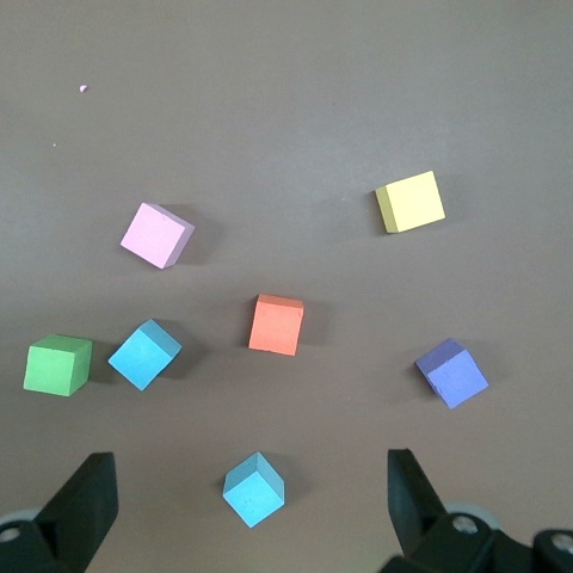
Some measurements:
Operator: After mirroring the image horizontally, which of the two has the larger x coordinate, the orange block at pixel (278, 315) or the cyan block at pixel (149, 351)?
Robot: The cyan block
Operator: If columns are counted from the image's right edge, is the orange block at pixel (278, 315)'s column number minus the pink block at pixel (156, 235)'s negative or positive?
Robot: Negative
